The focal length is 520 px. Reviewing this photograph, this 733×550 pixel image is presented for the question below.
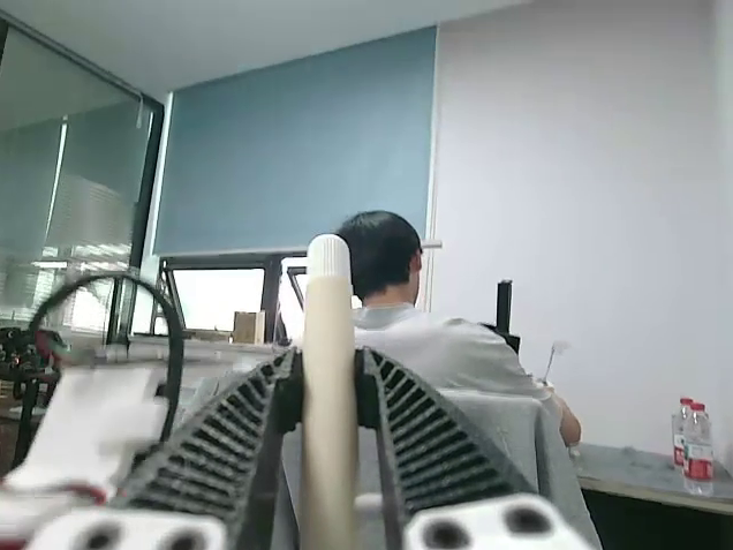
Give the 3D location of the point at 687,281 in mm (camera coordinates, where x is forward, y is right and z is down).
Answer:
(1390, 842, 18)

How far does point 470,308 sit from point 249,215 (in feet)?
3.308

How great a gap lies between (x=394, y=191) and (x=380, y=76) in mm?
475

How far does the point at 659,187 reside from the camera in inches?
57.70

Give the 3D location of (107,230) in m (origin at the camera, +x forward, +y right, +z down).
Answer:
(2.366, -1.173, -0.204)

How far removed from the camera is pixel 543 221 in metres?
1.599

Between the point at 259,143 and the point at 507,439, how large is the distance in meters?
1.926

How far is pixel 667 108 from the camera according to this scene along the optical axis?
1.491 meters

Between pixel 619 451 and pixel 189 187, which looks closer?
pixel 619 451

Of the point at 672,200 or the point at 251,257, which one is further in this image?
the point at 251,257

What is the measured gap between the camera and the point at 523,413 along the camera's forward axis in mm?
526

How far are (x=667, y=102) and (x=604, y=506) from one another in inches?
43.38

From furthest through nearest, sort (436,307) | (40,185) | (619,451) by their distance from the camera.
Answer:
(40,185)
(436,307)
(619,451)

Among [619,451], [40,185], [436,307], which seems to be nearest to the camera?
[619,451]

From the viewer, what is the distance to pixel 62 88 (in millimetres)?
2289

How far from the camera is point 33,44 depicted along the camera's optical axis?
2214 mm

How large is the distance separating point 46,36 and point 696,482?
2.753 meters

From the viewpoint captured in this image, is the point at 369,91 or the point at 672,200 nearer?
the point at 672,200

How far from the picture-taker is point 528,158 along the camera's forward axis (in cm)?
166.1

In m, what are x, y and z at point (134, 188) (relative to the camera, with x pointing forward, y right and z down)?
(2.465, -1.098, -0.409)

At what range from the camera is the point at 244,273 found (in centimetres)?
207.2

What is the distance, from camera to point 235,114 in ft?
7.567

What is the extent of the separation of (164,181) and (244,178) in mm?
489
